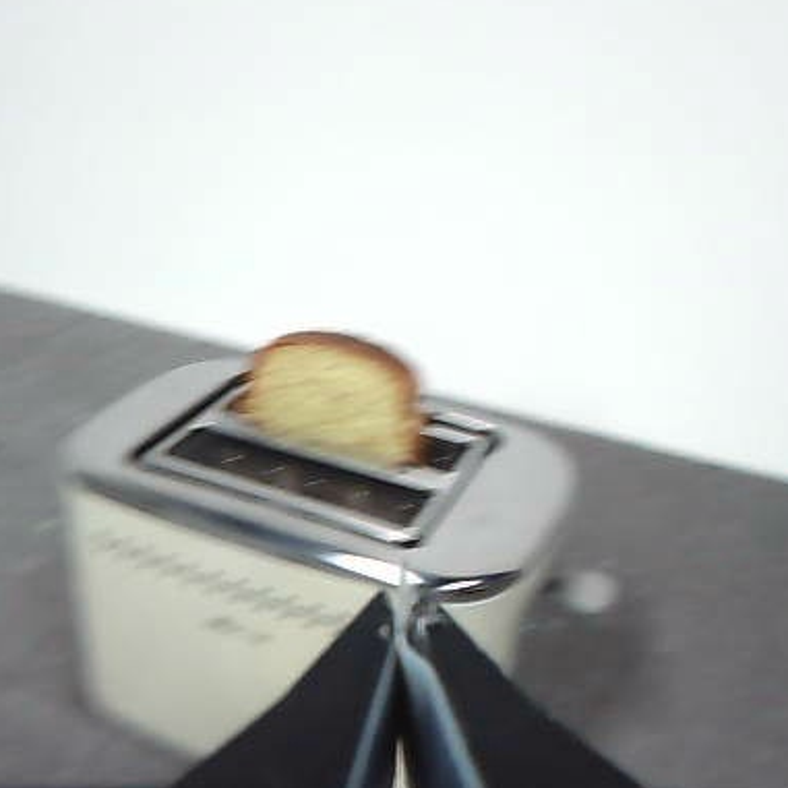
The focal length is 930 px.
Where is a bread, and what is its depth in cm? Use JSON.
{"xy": [334, 394], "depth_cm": 48.7}
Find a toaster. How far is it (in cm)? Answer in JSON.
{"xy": [228, 544], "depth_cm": 42.3}
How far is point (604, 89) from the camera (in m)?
0.726
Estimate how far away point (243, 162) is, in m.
0.874
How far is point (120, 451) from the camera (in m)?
0.463
